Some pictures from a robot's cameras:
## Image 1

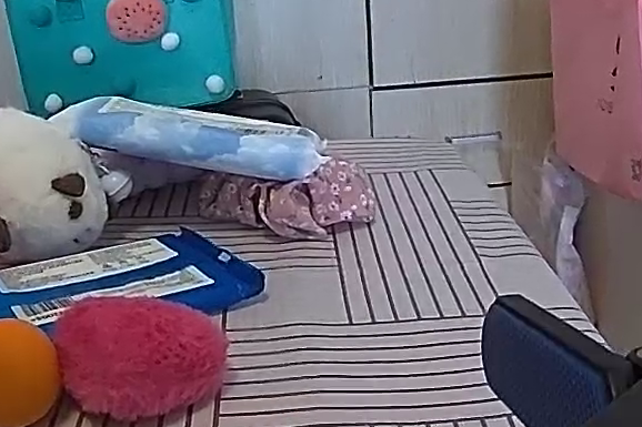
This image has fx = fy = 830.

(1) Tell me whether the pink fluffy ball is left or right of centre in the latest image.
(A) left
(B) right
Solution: A
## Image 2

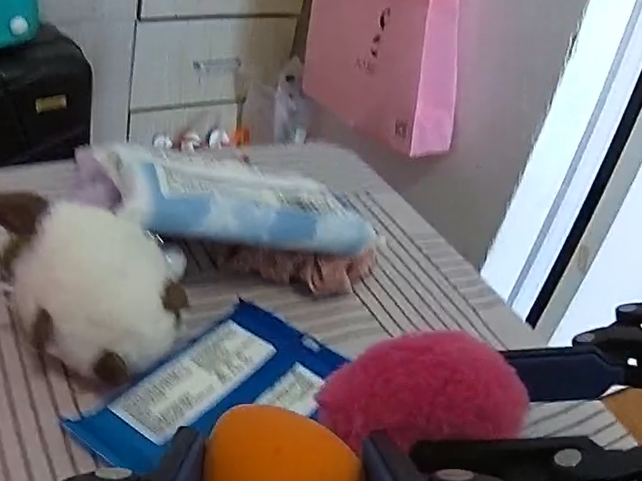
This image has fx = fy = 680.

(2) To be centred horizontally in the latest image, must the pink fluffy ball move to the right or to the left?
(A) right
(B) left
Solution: B
